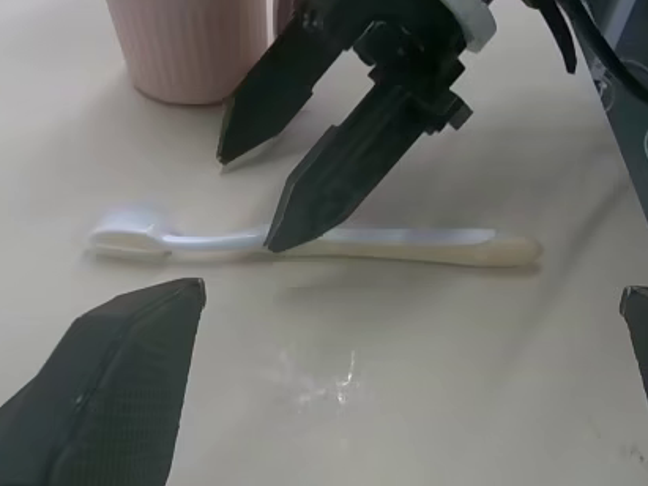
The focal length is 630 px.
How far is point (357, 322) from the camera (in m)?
0.245
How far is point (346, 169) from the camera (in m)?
0.222
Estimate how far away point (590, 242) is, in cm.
27.7
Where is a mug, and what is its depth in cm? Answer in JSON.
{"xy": [177, 16], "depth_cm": 26.5}
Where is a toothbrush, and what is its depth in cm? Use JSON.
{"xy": [374, 245], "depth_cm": 25.8}
